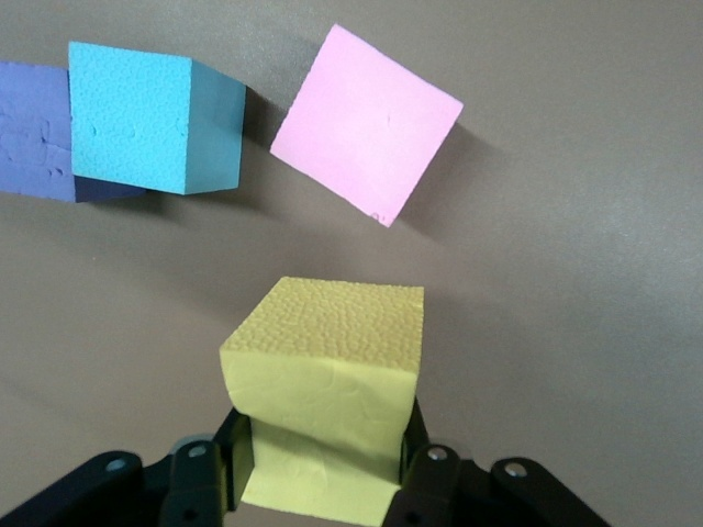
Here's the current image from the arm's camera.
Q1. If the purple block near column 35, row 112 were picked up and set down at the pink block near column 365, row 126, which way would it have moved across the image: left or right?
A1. right

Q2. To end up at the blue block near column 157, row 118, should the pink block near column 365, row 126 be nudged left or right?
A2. left

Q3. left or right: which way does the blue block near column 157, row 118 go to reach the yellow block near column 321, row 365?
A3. right

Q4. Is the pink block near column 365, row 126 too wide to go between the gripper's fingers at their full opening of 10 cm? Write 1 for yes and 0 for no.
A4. 0

